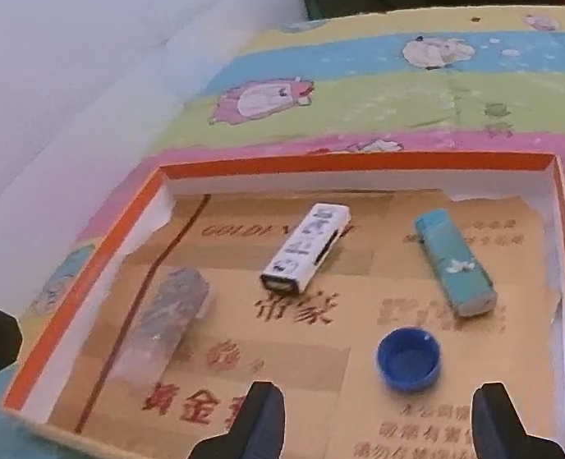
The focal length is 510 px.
Input: Checking: how far is the grey patterned bar @ (166,323) from my camera right now? Roughly is fine. Reply in plain English.
Output: Somewhere near 28 centimetres.
Input: In terms of distance from the camera, by what margin does the white Hello Kitty case @ (307,245) exceed the blue cap @ (408,359)? Roughly is fine. Reply in plain English.
Output: Depth difference is 7 centimetres.
Input: Okay, the teal lighter @ (455,273) versus the point at (242,97): which one's closer to the camera? Reply in plain English.
Output: The teal lighter @ (455,273), by the look of it.
Input: distance from camera to the point at (415,86)? Roughly is fine. Reply in plain English.
Output: About 47 centimetres from the camera.
Input: Give the depth of the point at (156,277) relative to the camera. Roughly is fine. Reply in plain English.
Output: Roughly 34 centimetres from the viewpoint.
